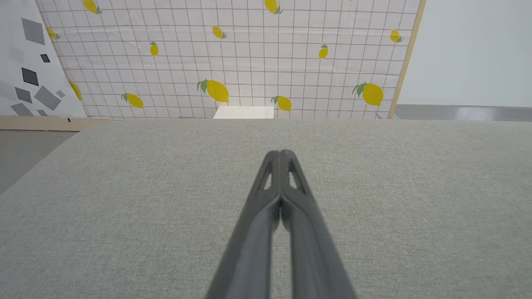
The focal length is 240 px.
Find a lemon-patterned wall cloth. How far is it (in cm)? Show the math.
Pixel: (180, 43)
Edge pixels: (54, 44), (408, 44)
Apparent span = 408 - 54 = 354 px
Actual span ≈ 124.4 cm
Distance from the camera = focal length × actual span / apparent span = 240 × 124.4 / 354 = 84.3 cm
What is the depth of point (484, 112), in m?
1.139
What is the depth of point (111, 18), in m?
0.793
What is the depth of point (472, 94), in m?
1.086
